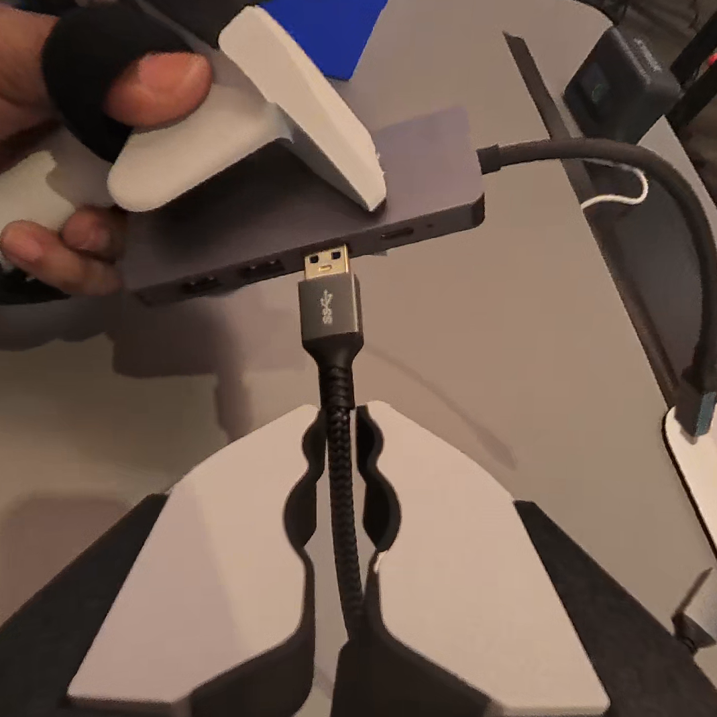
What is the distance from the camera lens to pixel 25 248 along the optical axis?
0.171 metres

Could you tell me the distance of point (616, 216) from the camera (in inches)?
18.47

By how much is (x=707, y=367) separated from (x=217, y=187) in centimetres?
17.4

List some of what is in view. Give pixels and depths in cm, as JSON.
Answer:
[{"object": "hub", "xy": [429, 168], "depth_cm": 15.2}]

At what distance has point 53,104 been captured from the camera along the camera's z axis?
15.0 centimetres

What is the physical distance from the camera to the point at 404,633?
0.217 ft

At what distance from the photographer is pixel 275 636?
0.211ft

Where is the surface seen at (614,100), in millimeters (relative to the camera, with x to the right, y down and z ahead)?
(208, -203, 497)

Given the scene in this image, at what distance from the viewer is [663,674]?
62mm

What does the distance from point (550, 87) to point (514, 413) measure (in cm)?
36.9

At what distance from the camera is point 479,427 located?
296mm

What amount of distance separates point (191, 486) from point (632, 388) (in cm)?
33.8

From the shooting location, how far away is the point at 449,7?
0.555m

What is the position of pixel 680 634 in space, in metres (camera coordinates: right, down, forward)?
(0.168, 0.146, 0.266)
